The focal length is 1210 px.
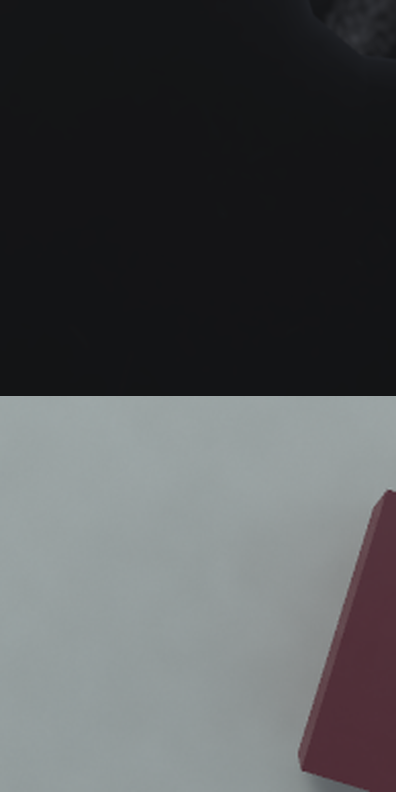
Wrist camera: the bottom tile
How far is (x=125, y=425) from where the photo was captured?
10.20 inches

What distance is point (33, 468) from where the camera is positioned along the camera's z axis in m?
0.260

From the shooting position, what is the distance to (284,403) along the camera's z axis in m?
0.257

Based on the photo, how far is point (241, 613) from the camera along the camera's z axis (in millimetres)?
256
